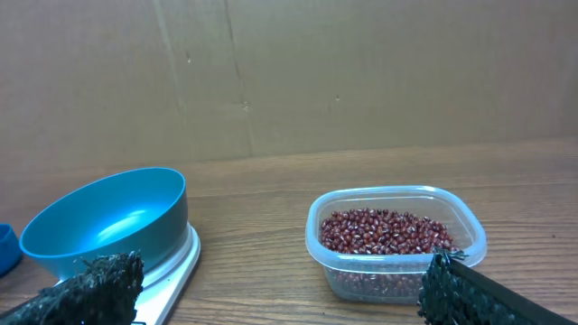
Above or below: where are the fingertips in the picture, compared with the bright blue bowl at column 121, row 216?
Below.
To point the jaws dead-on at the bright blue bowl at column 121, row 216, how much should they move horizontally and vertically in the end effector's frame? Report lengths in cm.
Left 22.7 centimetres, down 16.3 centimetres.
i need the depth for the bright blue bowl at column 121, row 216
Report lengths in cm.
Around 39.8 centimetres.
